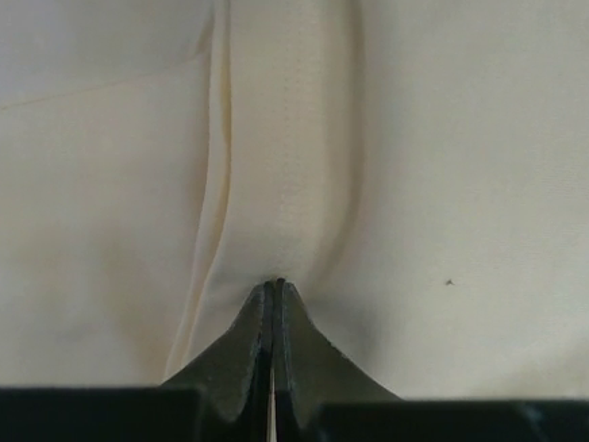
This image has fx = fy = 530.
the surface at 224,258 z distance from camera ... 6.3 inches
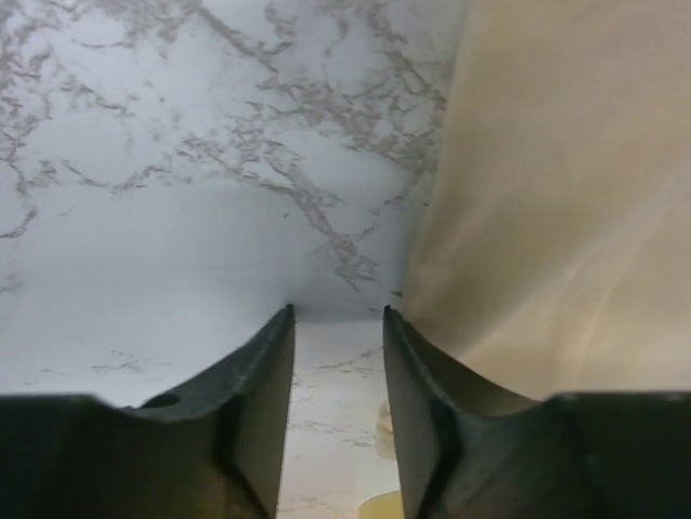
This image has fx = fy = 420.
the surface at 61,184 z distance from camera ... 4.4 inches
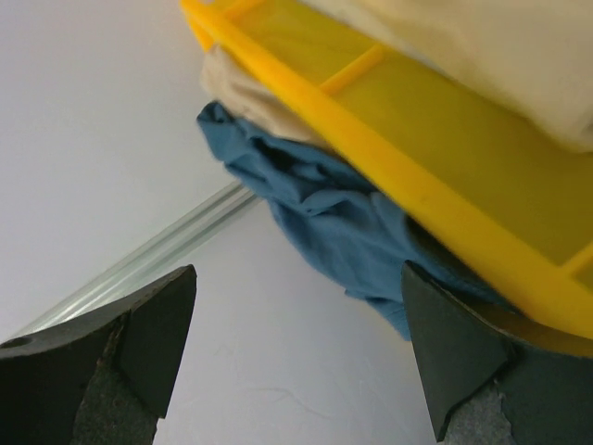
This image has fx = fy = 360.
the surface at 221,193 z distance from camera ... 18.0 inches
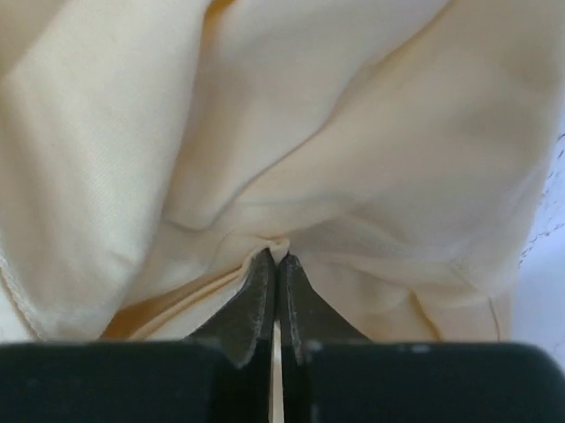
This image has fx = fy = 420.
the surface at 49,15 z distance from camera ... 4.0 inches
